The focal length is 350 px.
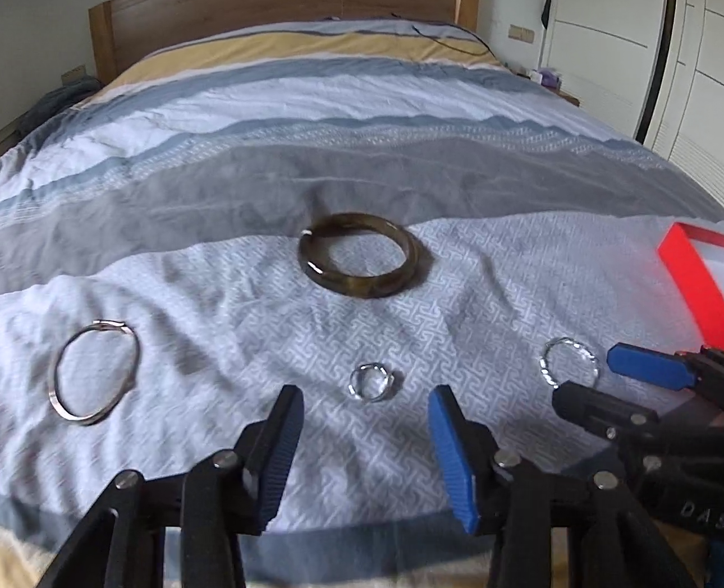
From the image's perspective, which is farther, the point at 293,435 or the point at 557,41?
the point at 557,41

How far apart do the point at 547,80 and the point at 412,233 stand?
177.4 cm

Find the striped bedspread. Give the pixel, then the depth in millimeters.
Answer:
(204, 195), 261 millimeters

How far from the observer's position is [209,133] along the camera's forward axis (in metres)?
0.373

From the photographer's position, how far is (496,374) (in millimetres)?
158

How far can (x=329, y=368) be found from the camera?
6.25 inches

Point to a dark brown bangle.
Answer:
[362, 255]

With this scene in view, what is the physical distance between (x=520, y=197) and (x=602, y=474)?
0.258 m

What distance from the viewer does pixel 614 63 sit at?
3.198 feet

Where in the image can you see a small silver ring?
[371, 381]

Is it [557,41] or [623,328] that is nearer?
[623,328]

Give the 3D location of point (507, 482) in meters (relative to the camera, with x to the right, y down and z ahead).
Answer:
(0.034, 0.044, 0.067)

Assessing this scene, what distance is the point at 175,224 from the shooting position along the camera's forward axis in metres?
0.234

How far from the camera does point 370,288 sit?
7.60 inches

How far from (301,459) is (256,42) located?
1.255 meters

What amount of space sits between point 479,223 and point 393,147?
14.6cm

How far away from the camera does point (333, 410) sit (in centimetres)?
14.4

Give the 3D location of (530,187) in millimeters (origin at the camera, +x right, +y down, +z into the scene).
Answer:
(157, -101, 286)

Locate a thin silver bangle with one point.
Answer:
(92,373)

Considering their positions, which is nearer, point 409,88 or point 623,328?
point 623,328

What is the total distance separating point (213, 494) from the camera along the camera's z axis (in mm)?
62

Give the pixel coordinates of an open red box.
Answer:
(678, 268)
